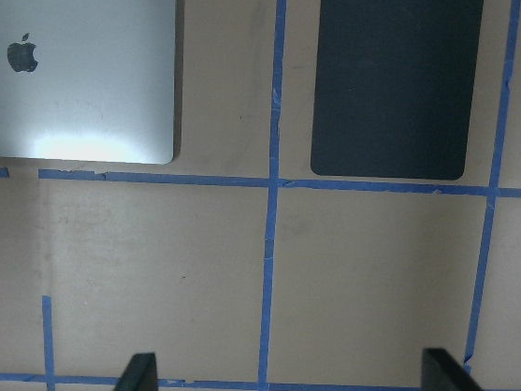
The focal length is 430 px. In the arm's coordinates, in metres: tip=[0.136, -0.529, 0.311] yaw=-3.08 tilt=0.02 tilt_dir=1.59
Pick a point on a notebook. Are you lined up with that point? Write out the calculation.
Notebook: at (65, 63)
Spot straight below the gripper: (266, 224)
Error right in the picture ≈ -0.202 m
Error up in the picture ≈ 0.172 m
Picture right, in the arm's axes = (cos(yaw), sin(yaw)) = (cos(-3.08), sin(-3.08)) = (-0.998, -0.062)
Picture up, in the arm's axes = (-sin(yaw), cos(yaw)) = (0.062, -0.998)
Move = error right × picture right + error up × picture up = -0.202 × (-0.998, -0.062) + 0.172 × (0.062, -0.998) = (0.212, -0.159) m
Goal = tip + move = (0.136, -0.529) + (0.212, -0.159) = (0.348, -0.688) m
Length of the move = √(0.212² + (-0.159)²) = 0.265 m
Lined up (within 0.02 m)? 0.265 ≥ 0.02, so no
